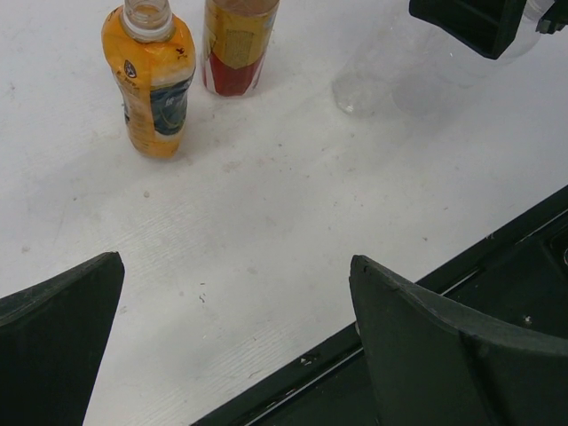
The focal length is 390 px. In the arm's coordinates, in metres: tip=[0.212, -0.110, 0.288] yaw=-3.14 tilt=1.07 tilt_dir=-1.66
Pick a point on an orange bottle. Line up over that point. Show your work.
Orange bottle: at (146, 40)
Where the gripper would land: (202, 278)
Offset right in the image ≈ -0.050 m
Offset up in the image ≈ 0.148 m
Image right, in the arm's axes = (cos(yaw), sin(yaw)) = (cos(-3.14), sin(-3.14)) = (-1.000, -0.002)
Image up, in the arm's axes = (-sin(yaw), cos(yaw)) = (0.002, -1.000)
Move = offset right * image right + offset up * image up = -0.050 * (-1.000, -0.002) + 0.148 * (0.002, -1.000) = (0.050, -0.148) m
Goal = tip + move = (0.212, -0.110) + (0.050, -0.148) = (0.262, -0.258) m
Length of the move = sqrt(0.050^2 + (-0.148)^2) = 0.156 m
Lined up to begin with (within 0.02 m)? 0.156 >= 0.02, so no
